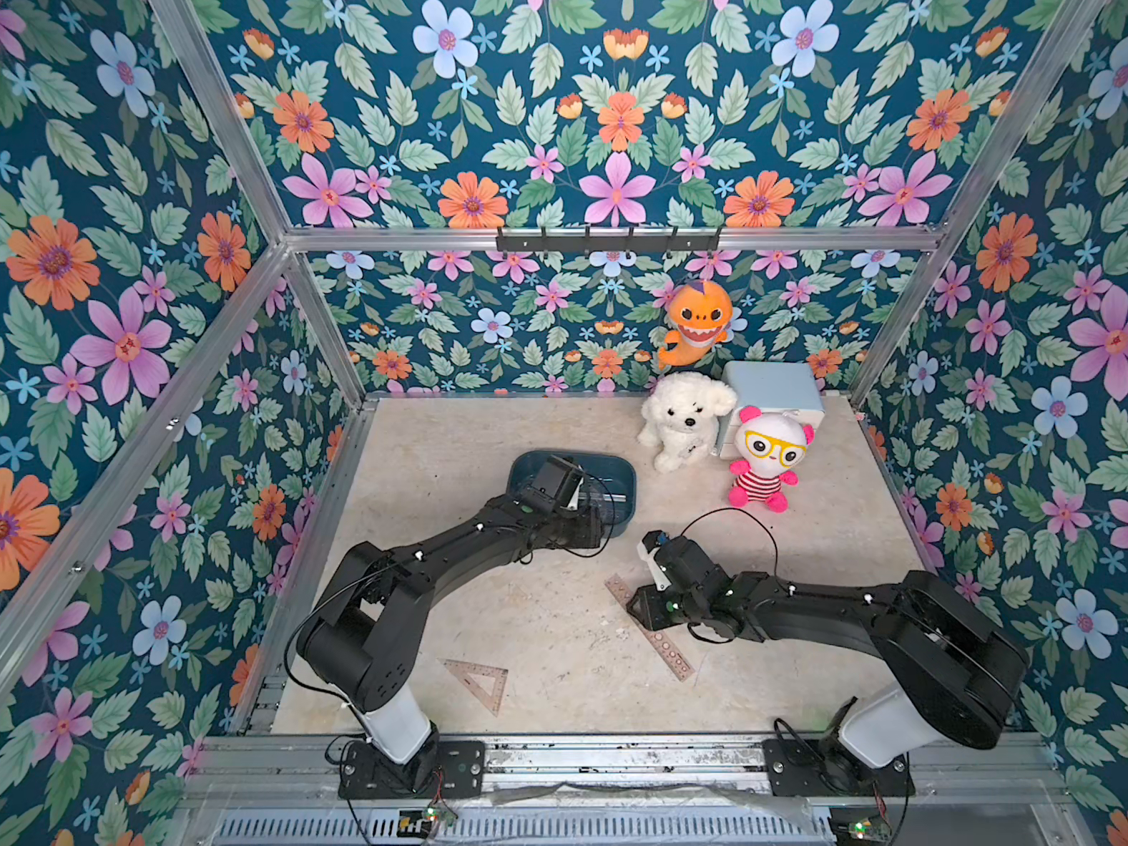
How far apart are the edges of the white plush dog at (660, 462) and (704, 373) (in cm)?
21.0
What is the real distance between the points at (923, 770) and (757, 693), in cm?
24.1
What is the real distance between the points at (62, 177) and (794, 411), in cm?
107.9
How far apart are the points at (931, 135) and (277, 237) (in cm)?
111.5
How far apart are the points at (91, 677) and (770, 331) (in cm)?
122.5
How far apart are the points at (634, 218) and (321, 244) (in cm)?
56.3
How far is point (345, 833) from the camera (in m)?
0.711
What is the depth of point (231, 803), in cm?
72.8
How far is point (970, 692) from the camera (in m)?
0.444
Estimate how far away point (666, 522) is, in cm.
103.4
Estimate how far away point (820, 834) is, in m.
0.704
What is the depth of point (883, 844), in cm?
69.4
